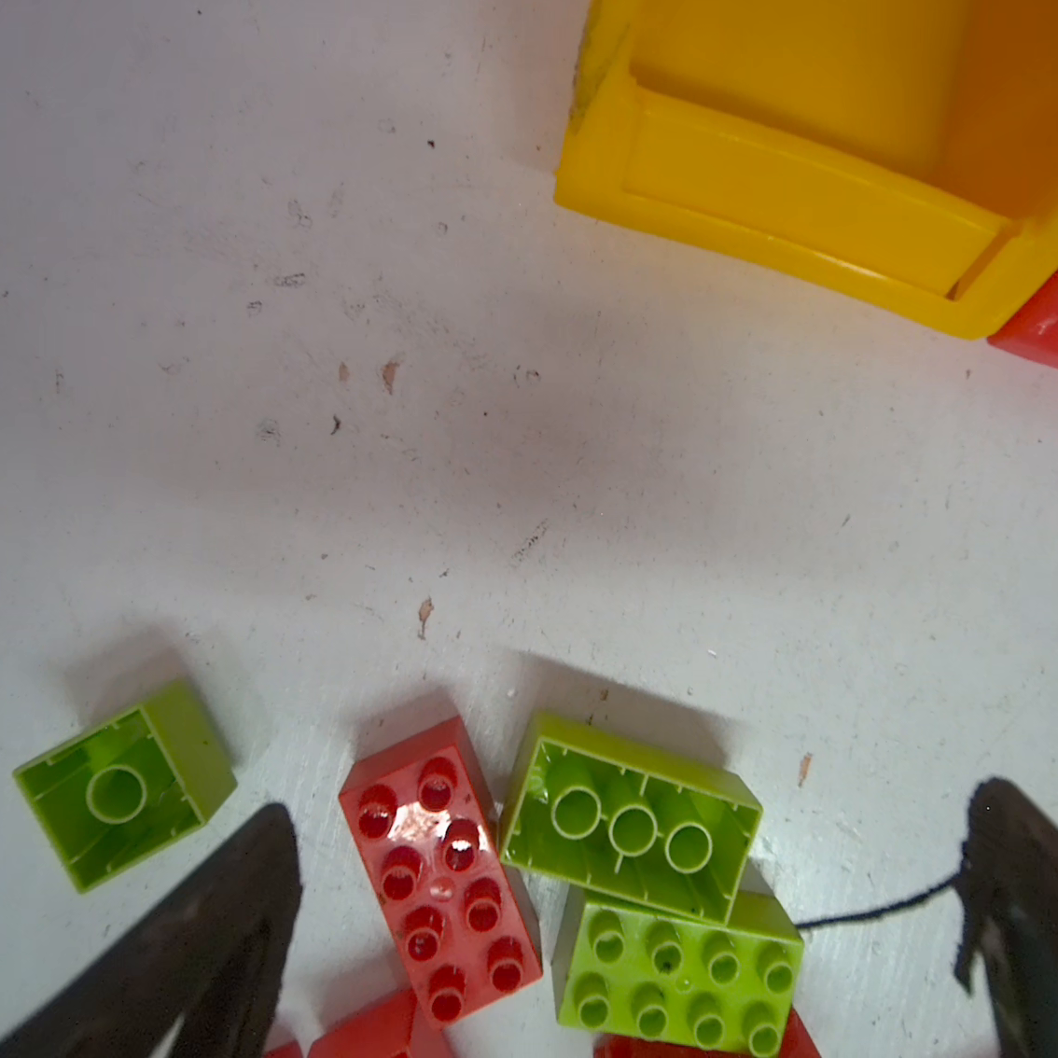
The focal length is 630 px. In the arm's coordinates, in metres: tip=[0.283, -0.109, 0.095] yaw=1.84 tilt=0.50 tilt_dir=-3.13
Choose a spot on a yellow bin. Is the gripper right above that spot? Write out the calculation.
Yellow bin: pixel (882, 115)
Where the gripper would land: (530, 680)
Error right in the image ~ 0.105 m
Error up in the image ~ 0.157 m
Image right, in the arm's axes = (cos(yaw), sin(yaw)) = (cos(1.84), sin(1.84)) = (-0.266, 0.964)
Image up, in the arm's axes = (-sin(yaw), cos(yaw)) = (-0.964, -0.266)
Move = error right * image right + error up * image up = 0.105 * (-0.266, 0.964) + 0.157 * (-0.964, -0.266) = (-0.179, 0.059) m
Target = tip + move = (0.283, -0.109) + (-0.179, 0.059) = (0.104, -0.050) m
Distance to move = sqrt((-0.179)**2 + 0.059**2) = 0.188 m
Lined up (within 0.02 m)? 0.188 >= 0.02, so no
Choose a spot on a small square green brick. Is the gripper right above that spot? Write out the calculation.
Small square green brick: pixel (658, 978)
Where the gripper would land: (530, 680)
Error right in the image ~ 0.033 m
Error up in the image ~ -0.071 m
Image right, in the arm's axes = (cos(yaw), sin(yaw)) = (cos(1.84), sin(1.84)) = (-0.266, 0.964)
Image up, in the arm's axes = (-sin(yaw), cos(yaw)) = (-0.964, -0.266)
Move = error right * image right + error up * image up = 0.033 * (-0.266, 0.964) + (-0.071) * (-0.964, -0.266) = (0.060, 0.051) m
Target = tip + move = (0.283, -0.109) + (0.060, 0.051) = (0.343, -0.058) m
Distance to move = sqrt(0.060**2 + 0.051**2) = 0.079 m
Lined up (within 0.02 m)? 0.079 >= 0.02, so no
